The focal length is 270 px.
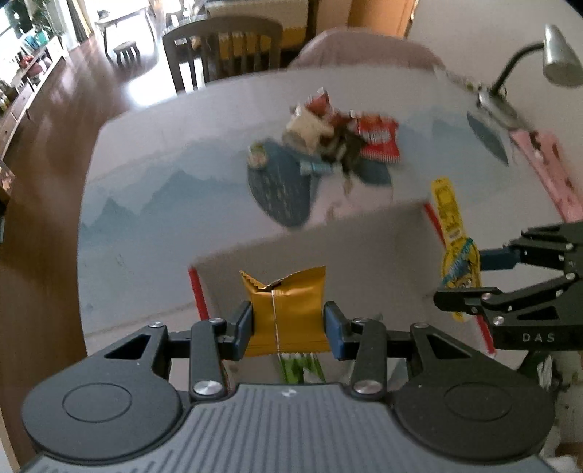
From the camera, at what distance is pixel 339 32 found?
2.211ft

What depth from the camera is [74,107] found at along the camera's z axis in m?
1.666

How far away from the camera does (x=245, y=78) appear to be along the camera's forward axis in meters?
0.547

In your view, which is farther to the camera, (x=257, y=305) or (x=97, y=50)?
(x=97, y=50)

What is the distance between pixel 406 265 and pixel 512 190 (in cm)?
39.9

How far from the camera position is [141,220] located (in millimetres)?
380

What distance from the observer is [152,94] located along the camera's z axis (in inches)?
66.90

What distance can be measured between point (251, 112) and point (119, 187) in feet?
0.944

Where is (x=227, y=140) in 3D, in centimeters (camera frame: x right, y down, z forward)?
(-11.0, -18.3, 45.7)

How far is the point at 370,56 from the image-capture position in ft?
2.339

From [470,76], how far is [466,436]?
4.116 feet

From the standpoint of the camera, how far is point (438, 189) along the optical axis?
0.174m

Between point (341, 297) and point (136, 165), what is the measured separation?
1.355 feet

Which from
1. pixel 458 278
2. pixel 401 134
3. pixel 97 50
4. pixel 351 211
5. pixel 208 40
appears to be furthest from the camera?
pixel 97 50

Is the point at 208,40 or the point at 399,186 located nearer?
the point at 399,186

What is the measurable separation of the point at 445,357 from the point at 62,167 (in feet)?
7.127

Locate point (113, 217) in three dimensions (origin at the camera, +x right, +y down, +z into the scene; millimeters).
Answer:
(-287, -41, 379)

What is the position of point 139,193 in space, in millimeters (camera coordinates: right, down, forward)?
(-249, -81, 400)

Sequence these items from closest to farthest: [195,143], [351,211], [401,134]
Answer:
[351,211] → [195,143] → [401,134]

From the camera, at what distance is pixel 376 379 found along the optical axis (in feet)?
0.204

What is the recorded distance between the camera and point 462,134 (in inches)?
20.83

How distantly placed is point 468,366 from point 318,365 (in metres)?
0.257
